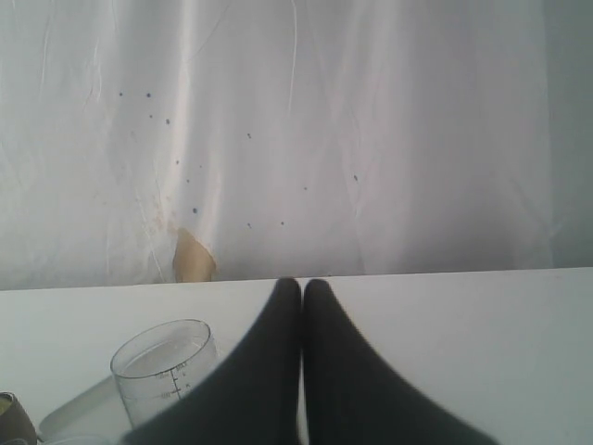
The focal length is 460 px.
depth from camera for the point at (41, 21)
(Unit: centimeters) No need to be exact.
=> roughly 90 centimeters
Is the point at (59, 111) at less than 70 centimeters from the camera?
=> no
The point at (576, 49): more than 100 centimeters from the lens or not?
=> no
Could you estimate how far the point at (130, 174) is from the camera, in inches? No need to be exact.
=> roughly 38 inches
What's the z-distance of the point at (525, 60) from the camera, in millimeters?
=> roughly 712 millimeters
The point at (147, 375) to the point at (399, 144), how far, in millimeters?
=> roughly 547 millimeters
